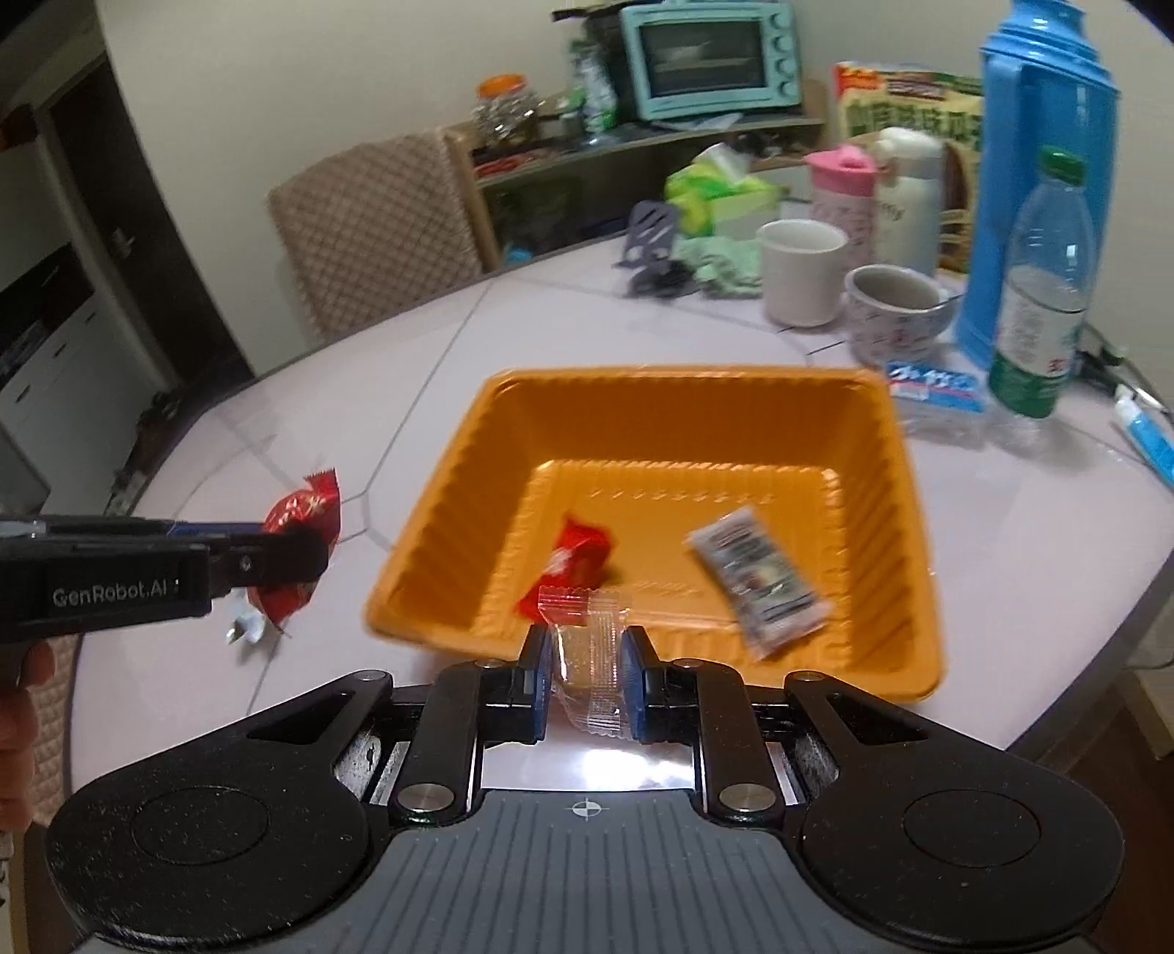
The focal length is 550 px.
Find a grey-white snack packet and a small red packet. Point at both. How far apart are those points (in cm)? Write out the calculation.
Grey-white snack packet: pixel (763, 579), depth ≈ 28.4 cm
Small red packet: pixel (582, 561), depth ≈ 30.9 cm
Difference in the image plane ≈ 9.8 cm
Depth difference = 30.9 - 28.4 = 2.5 cm
Distance = √(difference in the image plane² + depth difference²) = √(9.8² + 2.5²) = 10.1 cm
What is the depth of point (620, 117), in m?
1.107
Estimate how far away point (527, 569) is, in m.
0.351
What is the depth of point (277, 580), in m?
0.167
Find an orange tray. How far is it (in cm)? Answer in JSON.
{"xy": [902, 514], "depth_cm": 24.3}
